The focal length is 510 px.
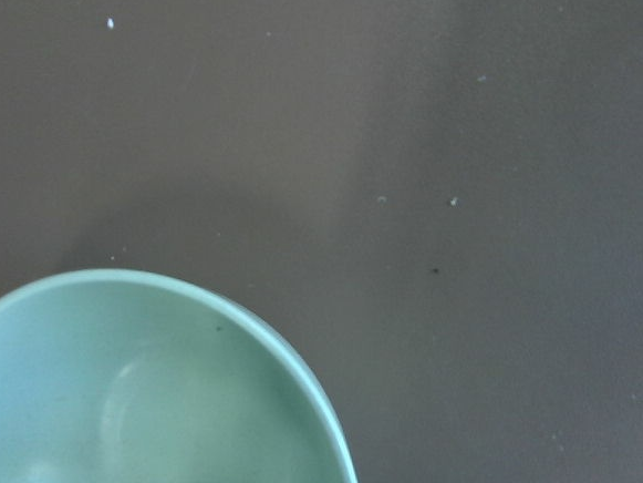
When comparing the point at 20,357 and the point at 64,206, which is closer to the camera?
the point at 20,357

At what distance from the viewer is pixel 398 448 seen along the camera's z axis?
180 millimetres

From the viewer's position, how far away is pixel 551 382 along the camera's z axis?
6.75 inches

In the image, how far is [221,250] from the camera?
0.620 ft

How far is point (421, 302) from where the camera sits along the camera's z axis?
7.00 inches

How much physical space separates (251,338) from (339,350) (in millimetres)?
31

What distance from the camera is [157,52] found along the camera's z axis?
192mm

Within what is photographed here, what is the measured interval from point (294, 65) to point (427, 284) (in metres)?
0.091

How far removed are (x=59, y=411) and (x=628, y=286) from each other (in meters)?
0.199

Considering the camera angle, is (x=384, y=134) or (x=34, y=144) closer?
(x=384, y=134)

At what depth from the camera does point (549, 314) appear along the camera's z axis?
0.171 m

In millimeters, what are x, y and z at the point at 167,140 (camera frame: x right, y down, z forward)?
(-58, -38, 192)

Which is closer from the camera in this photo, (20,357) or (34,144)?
(20,357)

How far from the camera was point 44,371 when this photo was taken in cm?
16.9

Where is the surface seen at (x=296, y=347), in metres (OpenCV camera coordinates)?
(-0.009, 0.038, 0.185)

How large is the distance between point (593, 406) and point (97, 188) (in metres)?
0.193

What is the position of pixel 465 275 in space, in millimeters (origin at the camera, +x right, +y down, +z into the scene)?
(49, 12, 175)

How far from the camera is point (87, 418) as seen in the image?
0.187 meters

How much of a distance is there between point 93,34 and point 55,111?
33 mm

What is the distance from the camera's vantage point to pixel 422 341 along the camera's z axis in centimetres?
17.8

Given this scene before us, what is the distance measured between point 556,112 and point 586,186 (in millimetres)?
26
